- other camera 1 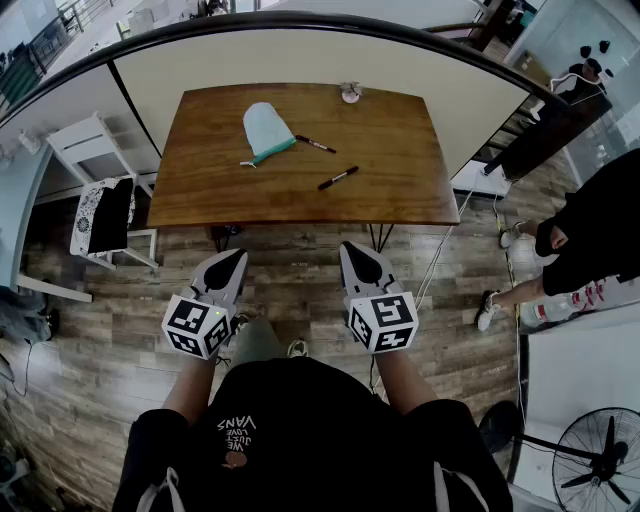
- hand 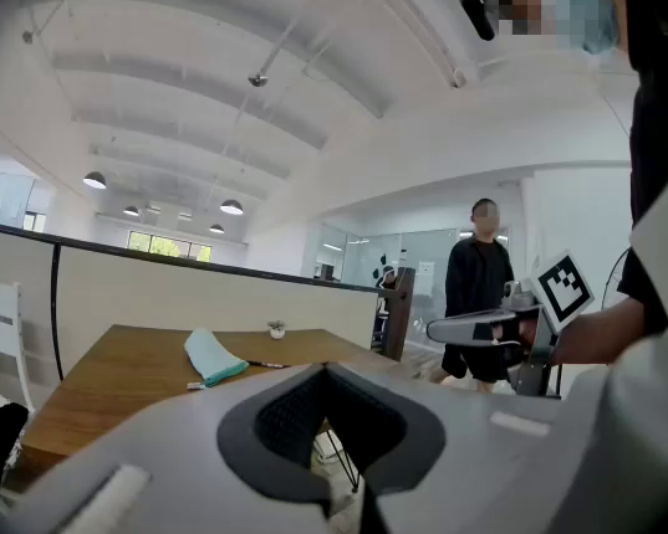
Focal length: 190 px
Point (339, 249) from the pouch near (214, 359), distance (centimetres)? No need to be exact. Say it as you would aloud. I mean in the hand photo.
Four hundred forty-six centimetres.

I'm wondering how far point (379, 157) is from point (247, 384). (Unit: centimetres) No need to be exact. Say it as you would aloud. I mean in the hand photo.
Two hundred ninety-nine centimetres.

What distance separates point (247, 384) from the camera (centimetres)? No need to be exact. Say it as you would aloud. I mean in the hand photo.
Seven centimetres.

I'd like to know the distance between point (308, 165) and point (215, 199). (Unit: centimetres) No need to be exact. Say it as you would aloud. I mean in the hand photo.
Three hundred ten centimetres.

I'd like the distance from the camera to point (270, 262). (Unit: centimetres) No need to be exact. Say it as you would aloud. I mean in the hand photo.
Four hundred seventy-six centimetres.

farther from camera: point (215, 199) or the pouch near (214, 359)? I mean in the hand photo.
Point (215, 199).

